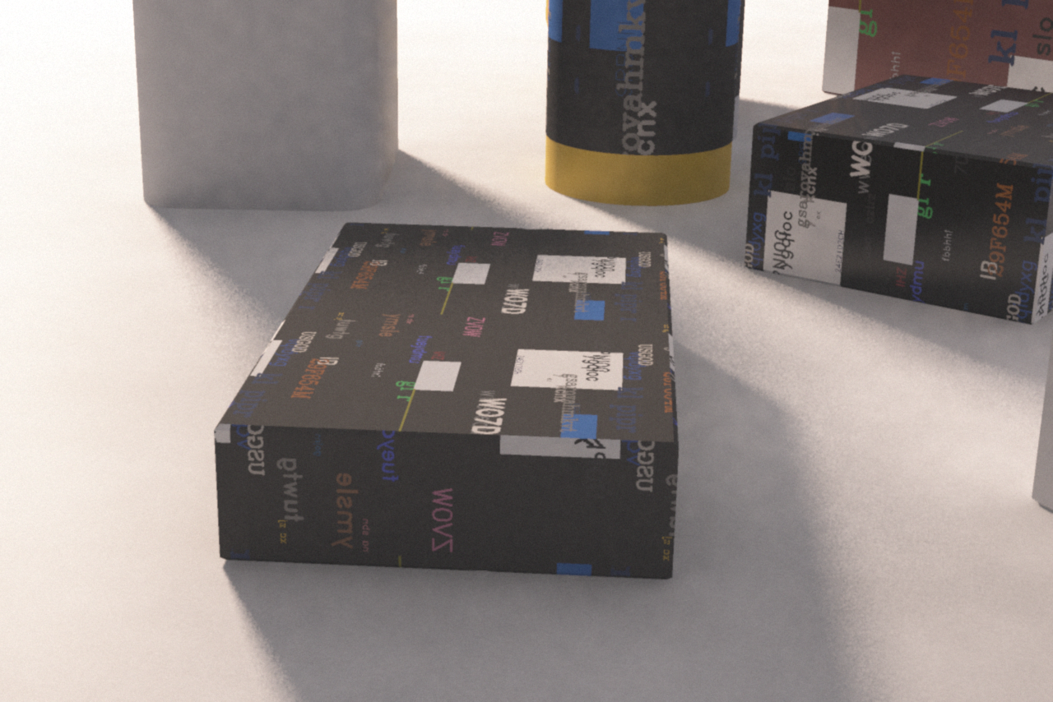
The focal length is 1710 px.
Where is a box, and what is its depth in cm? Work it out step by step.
Pixel: (463, 408)
Endpoints: (240, 388), (675, 406)
Size in the image = √((675 - 240)² + (406 - 388)²) = 435 px
Physical size ≈ 7.1 cm
Distance from the camera = focal length · physical size / size in the image = 1710 · 7.1 / 435 = 27.9 cm
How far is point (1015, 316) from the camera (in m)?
0.398
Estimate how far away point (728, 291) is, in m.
0.418
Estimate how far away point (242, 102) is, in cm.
47.4
